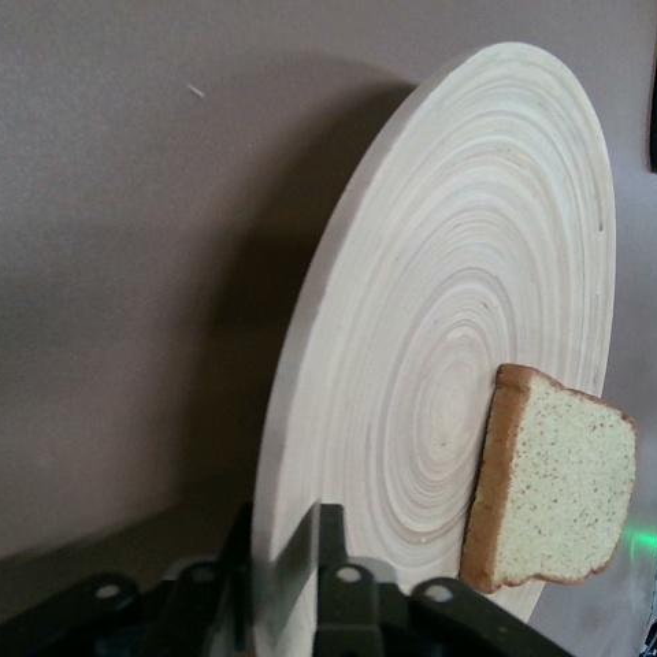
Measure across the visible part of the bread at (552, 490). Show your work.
Real span ≈ 10.4 cm
Endpoints: (534, 579), (573, 390)
Span in pixels = √((573 - 534)² + (579 - 390)²) = 193 px
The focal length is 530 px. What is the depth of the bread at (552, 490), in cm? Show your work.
Depth = focal length × real span / span in pixels = 530 × 10.4 / 193 = 28.6 cm
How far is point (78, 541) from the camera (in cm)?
13.7
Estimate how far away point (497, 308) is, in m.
0.263
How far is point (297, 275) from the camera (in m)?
0.182
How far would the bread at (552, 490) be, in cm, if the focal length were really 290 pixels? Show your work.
Depth = focal length × real span / span in pixels = 290 × 10.4 / 193 = 15.6 cm
